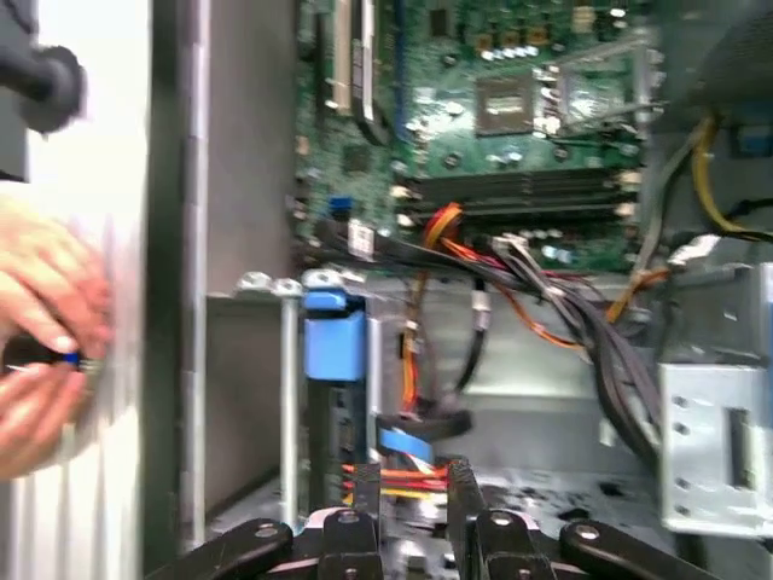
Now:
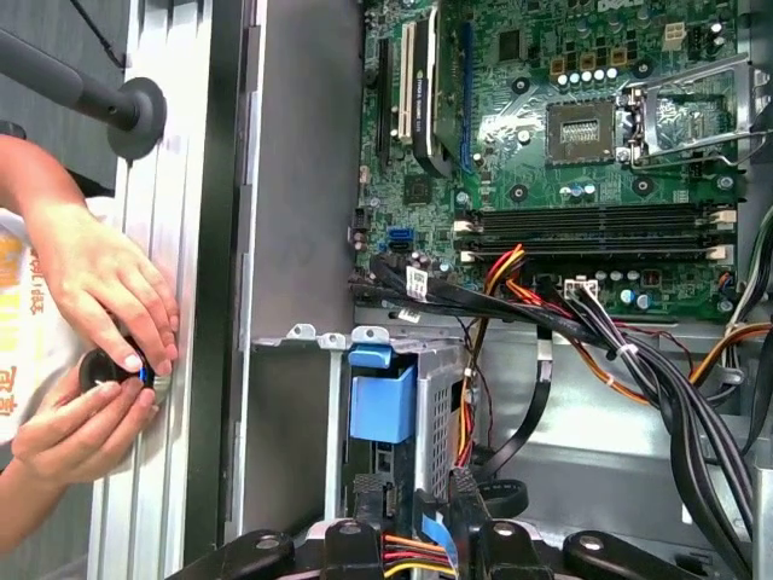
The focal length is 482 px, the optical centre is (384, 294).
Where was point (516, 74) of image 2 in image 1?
[445, 50]
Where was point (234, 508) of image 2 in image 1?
[195, 456]
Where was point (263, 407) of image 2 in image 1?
[213, 367]
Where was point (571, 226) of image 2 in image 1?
[500, 190]
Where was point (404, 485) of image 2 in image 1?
[358, 417]
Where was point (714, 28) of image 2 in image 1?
[613, 13]
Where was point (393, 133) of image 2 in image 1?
[329, 105]
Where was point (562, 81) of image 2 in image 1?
[487, 57]
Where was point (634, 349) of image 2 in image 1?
[560, 293]
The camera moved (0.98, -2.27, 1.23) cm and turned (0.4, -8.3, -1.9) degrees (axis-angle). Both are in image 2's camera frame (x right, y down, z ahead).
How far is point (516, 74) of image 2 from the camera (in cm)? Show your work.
Same point in image 1: (445, 50)
Lens distortion: small
Without the rotation = (445, 50) rotated by (-0.4, 8.3, 1.9) degrees = (526, 50)
Disparity in y = 50 − 74 = -24 px
Pixels from centre = 50 − 294 = -244 px
Depth = (focal length × move down − pixels from centre × move ahead) ÷ disparity = (482 × (-2.27) − (-244) × 1.23) ÷ (-24) = (-1094.14 − (-300.12)) ÷ (-24) = -794.02 ÷ (-24) = 33.1 cm
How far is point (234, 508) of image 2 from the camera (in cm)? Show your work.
Same point in image 1: (195, 456)
Lens distortion: small
Without the rotation = (195, 456) rotated by (-0.4, 8.3, 1.9) degrees = (266, 447)
Disparity in y = 447 − 508 = -61 px
Pixels from centre = 447 − 294 = 153 px
Depth = (focal length × move down − pixels from centre × move ahead) ÷ disparity = (482 × (-2.27) − 153 × 1.23) ÷ (-61) = (-1094.14 − 188.19) ÷ (-61) = -1282.33 ÷ (-61) = 21.0 cm
